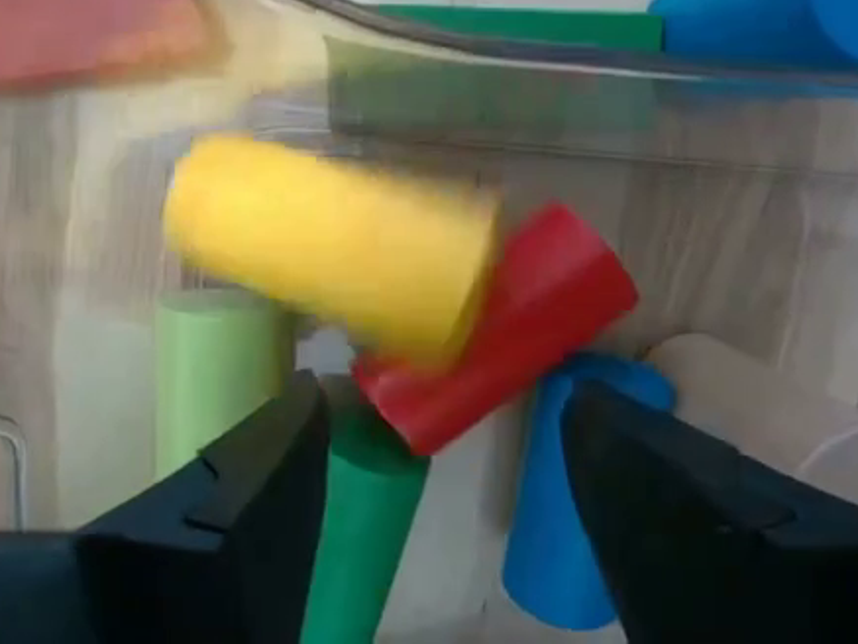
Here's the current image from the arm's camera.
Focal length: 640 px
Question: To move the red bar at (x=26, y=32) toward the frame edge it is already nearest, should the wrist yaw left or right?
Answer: Right.

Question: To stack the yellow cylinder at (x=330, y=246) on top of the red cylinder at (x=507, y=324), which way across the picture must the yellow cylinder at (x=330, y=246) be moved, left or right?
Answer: Right.

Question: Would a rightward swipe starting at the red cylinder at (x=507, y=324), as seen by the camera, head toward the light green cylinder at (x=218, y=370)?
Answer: No.

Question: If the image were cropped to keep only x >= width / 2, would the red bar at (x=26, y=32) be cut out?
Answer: Yes.

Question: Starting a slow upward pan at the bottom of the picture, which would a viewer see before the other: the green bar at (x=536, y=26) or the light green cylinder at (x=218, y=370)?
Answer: The light green cylinder.

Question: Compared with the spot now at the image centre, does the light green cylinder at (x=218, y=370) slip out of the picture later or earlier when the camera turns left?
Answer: Later.

